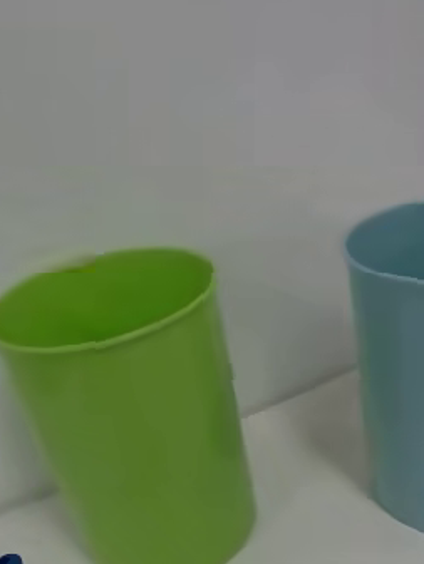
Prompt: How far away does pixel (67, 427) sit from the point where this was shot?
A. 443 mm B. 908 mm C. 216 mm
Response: A

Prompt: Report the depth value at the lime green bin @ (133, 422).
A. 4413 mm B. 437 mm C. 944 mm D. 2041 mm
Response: B

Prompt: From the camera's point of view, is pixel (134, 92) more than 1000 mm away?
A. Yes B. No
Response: B

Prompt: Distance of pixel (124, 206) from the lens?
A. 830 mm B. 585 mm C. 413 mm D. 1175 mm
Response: B

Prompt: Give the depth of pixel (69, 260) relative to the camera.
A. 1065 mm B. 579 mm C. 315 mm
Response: B

